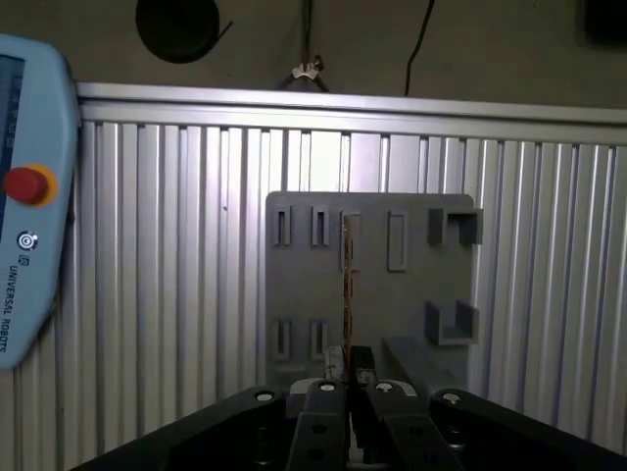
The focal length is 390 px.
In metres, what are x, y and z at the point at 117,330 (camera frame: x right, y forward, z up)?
(-0.195, 0.380, -0.089)

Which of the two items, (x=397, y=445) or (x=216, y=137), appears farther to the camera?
(x=216, y=137)

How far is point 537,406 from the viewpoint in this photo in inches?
16.13

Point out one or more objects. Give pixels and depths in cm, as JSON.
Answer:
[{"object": "red button", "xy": [26, 184], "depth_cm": 31.7}]

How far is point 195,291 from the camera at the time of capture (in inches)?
14.97

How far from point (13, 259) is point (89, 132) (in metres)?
0.133

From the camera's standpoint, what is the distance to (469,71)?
1197mm

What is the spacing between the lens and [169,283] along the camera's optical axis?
37.8 cm

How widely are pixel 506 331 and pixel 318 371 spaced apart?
200mm

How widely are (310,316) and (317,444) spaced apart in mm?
299

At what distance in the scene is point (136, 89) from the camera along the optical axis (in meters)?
0.363

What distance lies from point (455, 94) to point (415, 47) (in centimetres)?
18.8

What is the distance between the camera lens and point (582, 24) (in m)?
1.208

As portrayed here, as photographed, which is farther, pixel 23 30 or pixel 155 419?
pixel 23 30

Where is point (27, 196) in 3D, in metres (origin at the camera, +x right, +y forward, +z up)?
(-0.239, 0.319, 0.036)

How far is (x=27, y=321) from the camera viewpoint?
0.344m

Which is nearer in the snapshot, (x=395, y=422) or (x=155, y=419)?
(x=395, y=422)

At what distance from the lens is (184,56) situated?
1.128 m
